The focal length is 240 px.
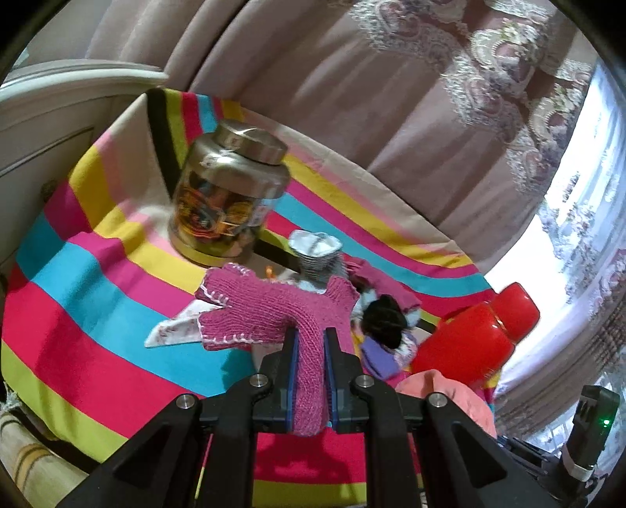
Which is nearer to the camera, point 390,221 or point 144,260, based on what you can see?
point 144,260

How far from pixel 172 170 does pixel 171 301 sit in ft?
0.66

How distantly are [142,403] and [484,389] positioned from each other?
65.4 centimetres

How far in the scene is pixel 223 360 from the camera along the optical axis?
218 millimetres

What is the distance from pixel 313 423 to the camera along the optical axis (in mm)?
87

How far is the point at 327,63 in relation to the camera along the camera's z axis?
0.38 metres

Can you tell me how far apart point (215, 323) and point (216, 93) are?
0.50m

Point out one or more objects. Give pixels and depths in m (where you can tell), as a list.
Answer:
- lidded glass jar [227,195]
- magenta knit glove [270,313]: 0.126 m

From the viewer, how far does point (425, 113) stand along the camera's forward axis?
0.45 metres

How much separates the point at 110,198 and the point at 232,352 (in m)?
0.24

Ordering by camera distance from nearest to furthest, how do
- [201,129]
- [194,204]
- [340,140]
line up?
[194,204]
[201,129]
[340,140]

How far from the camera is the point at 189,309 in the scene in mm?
234

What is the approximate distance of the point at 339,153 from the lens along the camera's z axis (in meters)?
0.54

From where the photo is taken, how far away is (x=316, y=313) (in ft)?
0.41

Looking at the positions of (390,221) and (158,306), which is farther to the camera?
(390,221)

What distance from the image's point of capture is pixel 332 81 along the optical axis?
0.41 metres

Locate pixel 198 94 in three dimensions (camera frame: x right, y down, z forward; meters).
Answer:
(-0.205, -0.320, 0.320)

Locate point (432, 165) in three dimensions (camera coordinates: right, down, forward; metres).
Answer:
(0.316, -0.267, 0.526)
